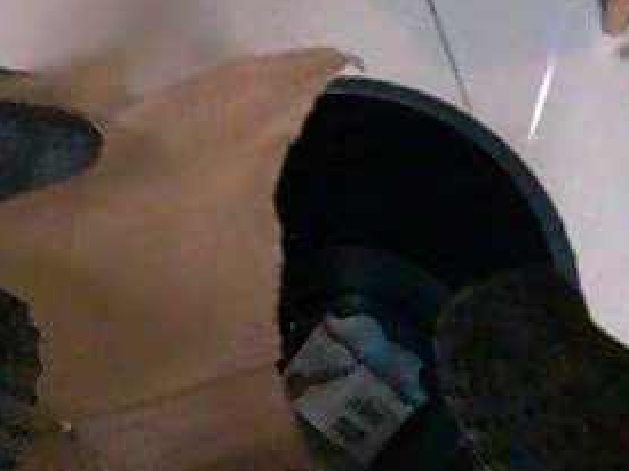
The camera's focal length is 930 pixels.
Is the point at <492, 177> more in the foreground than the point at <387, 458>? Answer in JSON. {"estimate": true}
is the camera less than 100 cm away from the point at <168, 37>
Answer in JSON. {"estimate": true}
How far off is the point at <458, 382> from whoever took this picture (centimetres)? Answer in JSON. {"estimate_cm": 10.0}
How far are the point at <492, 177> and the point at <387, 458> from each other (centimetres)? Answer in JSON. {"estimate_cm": 23.1}
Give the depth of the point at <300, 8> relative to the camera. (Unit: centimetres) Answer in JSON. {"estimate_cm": 75.7}
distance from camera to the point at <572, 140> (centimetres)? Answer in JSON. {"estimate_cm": 70.9}
